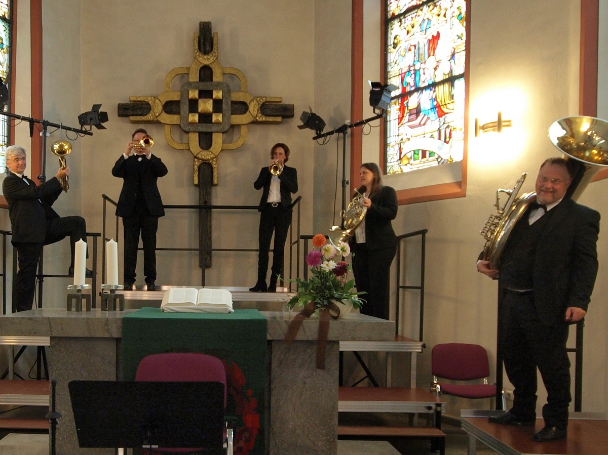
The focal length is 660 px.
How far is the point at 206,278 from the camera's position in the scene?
8.00 m

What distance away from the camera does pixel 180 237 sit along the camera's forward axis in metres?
8.03

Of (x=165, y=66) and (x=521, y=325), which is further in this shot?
(x=165, y=66)

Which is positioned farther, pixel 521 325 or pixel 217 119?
pixel 217 119

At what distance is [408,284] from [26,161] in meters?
3.92

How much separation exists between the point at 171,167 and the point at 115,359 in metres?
5.07

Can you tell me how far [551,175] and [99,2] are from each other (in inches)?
255

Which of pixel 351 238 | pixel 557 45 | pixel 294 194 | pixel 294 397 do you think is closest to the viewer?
pixel 294 397

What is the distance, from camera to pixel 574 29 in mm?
4637

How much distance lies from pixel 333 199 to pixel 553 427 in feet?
15.3

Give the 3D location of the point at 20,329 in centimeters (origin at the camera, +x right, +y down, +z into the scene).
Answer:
(-129, 47, 302)

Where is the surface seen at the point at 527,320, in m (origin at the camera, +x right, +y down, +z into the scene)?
(1.12, 0.47, 3.31)

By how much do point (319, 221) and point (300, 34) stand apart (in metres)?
2.35

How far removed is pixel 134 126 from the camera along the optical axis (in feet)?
26.2

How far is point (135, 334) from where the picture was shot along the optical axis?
3.07 m

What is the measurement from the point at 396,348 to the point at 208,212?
3536 millimetres

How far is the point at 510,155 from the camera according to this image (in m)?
5.19

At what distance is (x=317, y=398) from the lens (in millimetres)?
3234

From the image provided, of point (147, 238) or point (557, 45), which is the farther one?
point (147, 238)

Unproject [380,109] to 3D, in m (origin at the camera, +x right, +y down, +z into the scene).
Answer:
(0.74, -1.14, 6.36)

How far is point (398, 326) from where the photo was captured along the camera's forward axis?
21.4ft

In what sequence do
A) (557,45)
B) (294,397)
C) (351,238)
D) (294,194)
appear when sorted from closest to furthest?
(294,397), (557,45), (351,238), (294,194)

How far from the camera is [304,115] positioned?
286 inches
